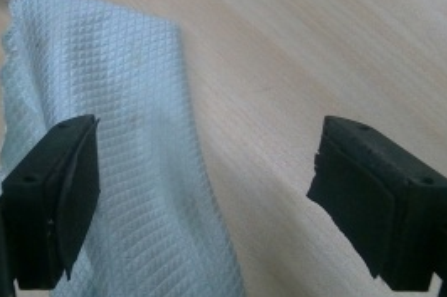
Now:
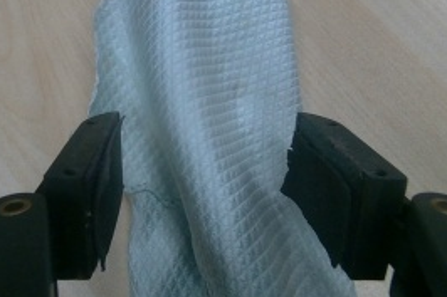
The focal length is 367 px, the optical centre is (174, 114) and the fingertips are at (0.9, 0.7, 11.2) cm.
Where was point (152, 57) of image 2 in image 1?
[45, 105]
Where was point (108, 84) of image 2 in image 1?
[21, 131]
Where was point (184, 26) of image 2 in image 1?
[72, 74]
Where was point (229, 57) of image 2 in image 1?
[125, 94]
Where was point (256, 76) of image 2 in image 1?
[151, 107]
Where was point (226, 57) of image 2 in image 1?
[122, 94]
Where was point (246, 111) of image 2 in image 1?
[145, 140]
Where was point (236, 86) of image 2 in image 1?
[134, 118]
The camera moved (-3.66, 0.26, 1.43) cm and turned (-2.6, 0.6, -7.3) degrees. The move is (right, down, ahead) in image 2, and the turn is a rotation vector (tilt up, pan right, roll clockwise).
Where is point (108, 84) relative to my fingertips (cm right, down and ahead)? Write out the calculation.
Match in image 1: (21, 131)
Lens distortion: small
With the camera's turn undone = (21, 131) rotated by (2.6, -0.6, 7.3) degrees = (17, 95)
Disparity in x = 17 - 108 = -91 px
Pixels from centre = 17 - 174 = -157 px
Depth = (focal length · move right - pixels from centre · move ahead) / disparity = (367 · (-3.66) - (-157) · 1.43) / (-91) = (-1343.22 - (-224.51)) / (-91) = -1118.71 / (-91) = 12.3 cm
Right of the camera = (x - centre x) · depth / focal length = (108 - 174) · 12.3 / 367 = -2.2 cm
Down from the camera = (y - centre y) · depth / focal length = (84 - 114) · 12.3 / 367 = -1.0 cm
From the fingertips = (right, down, depth) - fingertips = (-2.2, -1.0, 12.3) - (0.9, 0.7, 11.2) = (-3.1, -1.7, 1.1) cm
Would closing now pinch that exact spot? no
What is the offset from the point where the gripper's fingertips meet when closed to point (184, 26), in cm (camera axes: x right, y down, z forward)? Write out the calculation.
Match in image 1: (72, 74)
Lens distortion: small
With the camera's turn undone = (72, 74) rotated by (2.6, -0.6, 7.3) degrees = (74, 44)
Disparity in x = 74 - 184 = -110 px
Pixels from centre = 74 - 174 = -100 px
Depth = (focal length · move right - pixels from centre · move ahead) / disparity = (367 · (-3.66) - (-100) · 1.43) / (-110) = (-1343.22 - (-143)) / (-110) = -1200.22 / (-110) = 10.9 cm
Right of the camera = (x - centre x) · depth / focal length = (184 - 174) · 10.9 / 367 = 0.3 cm
Down from the camera = (y - centre y) · depth / focal length = (26 - 114) · 10.9 / 367 = -2.6 cm
From the fingertips = (right, down, depth) - fingertips = (0.3, -2.6, 10.9) - (0.9, 0.7, 11.2) = (-0.6, -3.3, -0.3) cm
Would closing now pinch that exact spot? no
